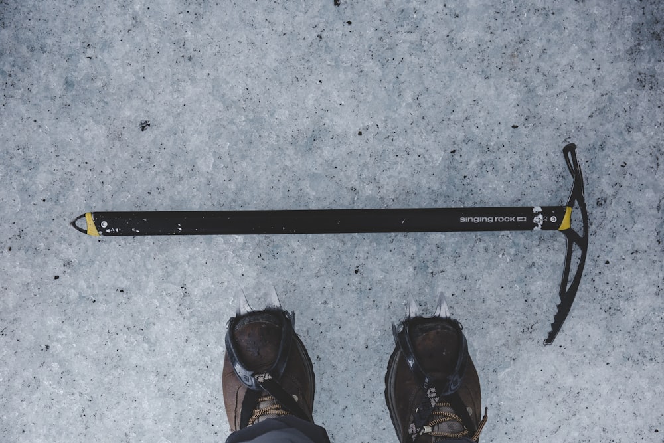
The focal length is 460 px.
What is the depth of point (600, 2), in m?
0.636
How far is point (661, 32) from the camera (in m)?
0.636
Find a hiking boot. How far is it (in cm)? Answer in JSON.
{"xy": [266, 369], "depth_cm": 62.7}
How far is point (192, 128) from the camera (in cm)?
64.6
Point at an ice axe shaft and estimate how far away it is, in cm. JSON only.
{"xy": [366, 224], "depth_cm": 58.9}
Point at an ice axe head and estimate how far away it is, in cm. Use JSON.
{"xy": [572, 245], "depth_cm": 61.6}
